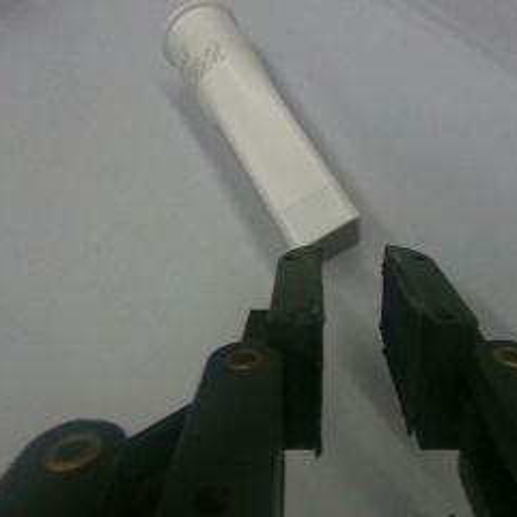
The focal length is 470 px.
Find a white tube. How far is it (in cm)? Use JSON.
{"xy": [205, 46], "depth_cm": 14.0}
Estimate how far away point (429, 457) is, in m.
0.115
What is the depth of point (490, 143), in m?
0.142
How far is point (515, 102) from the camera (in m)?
0.146
